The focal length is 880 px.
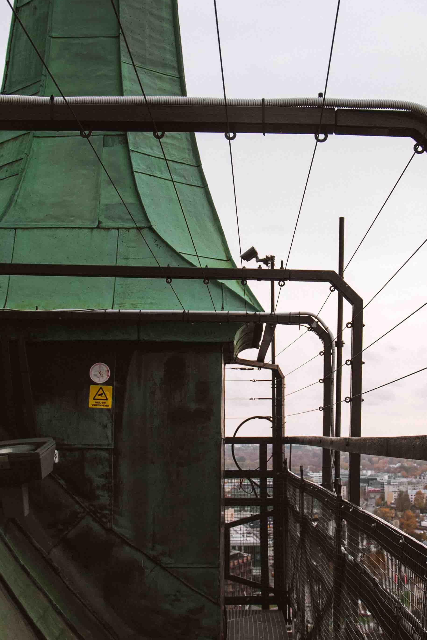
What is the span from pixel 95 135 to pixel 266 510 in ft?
15.8

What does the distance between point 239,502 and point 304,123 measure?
7.25 meters

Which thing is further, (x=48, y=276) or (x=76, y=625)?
(x=48, y=276)

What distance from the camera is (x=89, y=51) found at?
9467 millimetres

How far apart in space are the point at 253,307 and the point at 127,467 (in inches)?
78.8

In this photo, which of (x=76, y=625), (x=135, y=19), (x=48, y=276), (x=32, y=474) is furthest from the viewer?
(x=135, y=19)

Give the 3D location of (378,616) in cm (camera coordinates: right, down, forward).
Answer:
(57, 102, 298)

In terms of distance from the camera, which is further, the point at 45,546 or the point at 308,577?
the point at 45,546

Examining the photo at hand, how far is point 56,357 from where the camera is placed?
7.92 meters

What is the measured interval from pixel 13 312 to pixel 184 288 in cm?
181

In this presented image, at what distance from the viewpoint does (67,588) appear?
7.44m

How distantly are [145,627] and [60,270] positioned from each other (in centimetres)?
322

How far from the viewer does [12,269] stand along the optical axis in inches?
276

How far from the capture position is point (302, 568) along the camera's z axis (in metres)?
6.58

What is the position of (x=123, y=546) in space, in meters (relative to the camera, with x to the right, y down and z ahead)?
(-0.79, 2.02, 7.96)

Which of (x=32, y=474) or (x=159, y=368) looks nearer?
(x=32, y=474)

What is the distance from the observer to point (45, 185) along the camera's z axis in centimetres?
892

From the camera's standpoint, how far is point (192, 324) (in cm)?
785

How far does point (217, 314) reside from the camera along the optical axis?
304 inches

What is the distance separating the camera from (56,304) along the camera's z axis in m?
8.06

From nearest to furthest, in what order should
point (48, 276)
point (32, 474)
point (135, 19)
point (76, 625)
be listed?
point (32, 474) → point (76, 625) → point (48, 276) → point (135, 19)

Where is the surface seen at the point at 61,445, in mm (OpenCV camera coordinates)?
(-1320, 1108, 7928)

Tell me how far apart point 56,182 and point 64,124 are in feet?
15.0
